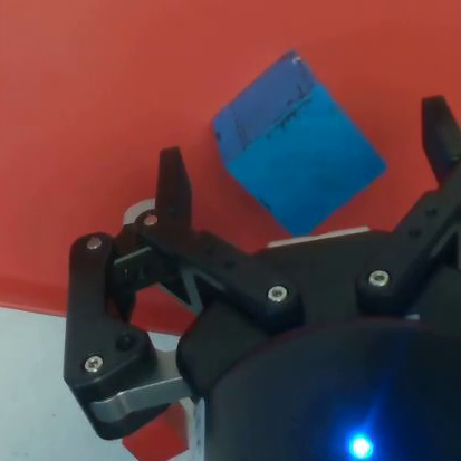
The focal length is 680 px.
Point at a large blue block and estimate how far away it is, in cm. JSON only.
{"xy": [297, 143], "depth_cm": 26.6}
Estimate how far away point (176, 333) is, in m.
0.36
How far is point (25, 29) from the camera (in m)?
0.28
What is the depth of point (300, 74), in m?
0.27
